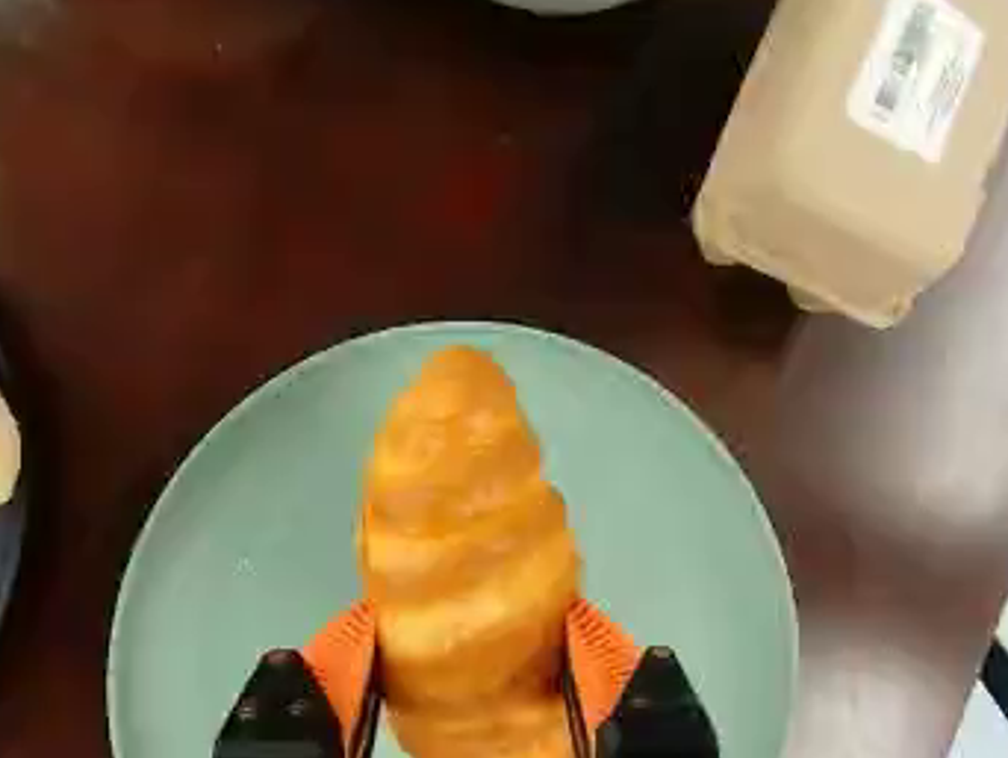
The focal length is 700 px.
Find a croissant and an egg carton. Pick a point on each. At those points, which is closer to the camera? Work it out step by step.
Croissant: pixel (473, 550), depth ≈ 16.8 cm
Egg carton: pixel (800, 104), depth ≈ 24.5 cm
Depths: 16.8 < 24.5
Closer: croissant
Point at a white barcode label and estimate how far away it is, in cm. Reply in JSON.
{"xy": [915, 78], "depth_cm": 24.8}
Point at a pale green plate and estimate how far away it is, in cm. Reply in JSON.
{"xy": [213, 550], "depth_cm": 25.8}
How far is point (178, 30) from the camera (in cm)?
27.9
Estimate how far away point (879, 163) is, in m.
0.24
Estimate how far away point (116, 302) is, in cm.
26.9
